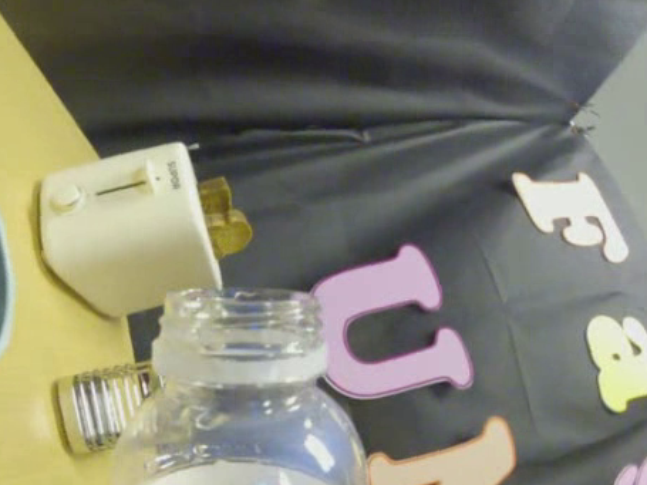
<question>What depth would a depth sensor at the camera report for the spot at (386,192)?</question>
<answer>1.154 m</answer>
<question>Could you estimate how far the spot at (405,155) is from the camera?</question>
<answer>1.254 m</answer>
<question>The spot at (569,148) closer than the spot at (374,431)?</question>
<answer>nope</answer>
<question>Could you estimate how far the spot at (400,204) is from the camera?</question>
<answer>1.132 m</answer>
